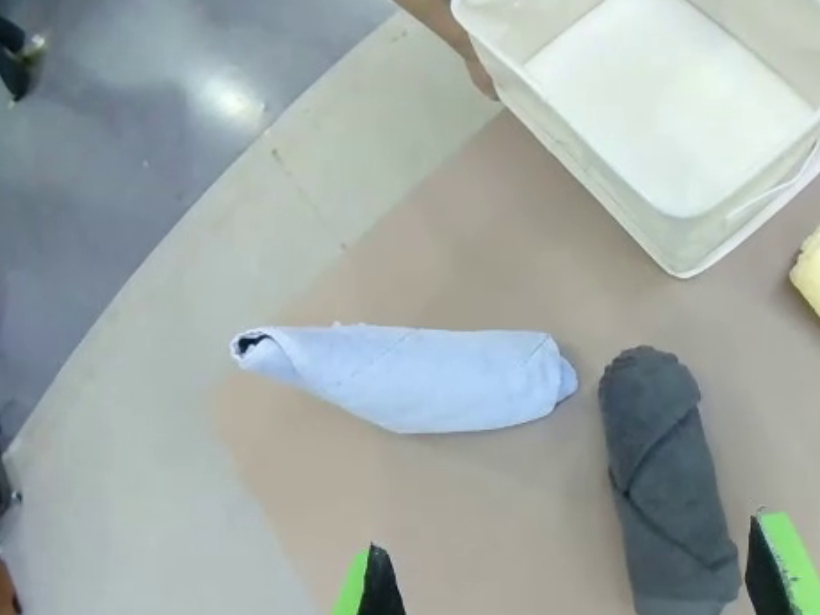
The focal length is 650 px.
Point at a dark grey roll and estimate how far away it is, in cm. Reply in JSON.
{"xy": [680, 551], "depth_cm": 44.1}
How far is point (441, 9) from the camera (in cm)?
69.2
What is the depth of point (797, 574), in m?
0.11
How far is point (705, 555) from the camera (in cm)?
43.9
